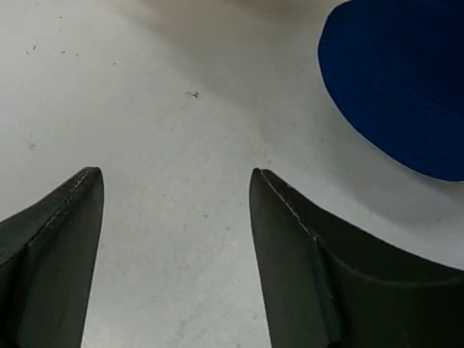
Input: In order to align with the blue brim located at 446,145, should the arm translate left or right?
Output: right
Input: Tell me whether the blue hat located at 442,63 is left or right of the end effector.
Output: right
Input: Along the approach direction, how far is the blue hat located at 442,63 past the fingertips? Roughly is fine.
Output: about 12 cm
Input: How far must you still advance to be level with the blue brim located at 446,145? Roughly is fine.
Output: about 10 cm
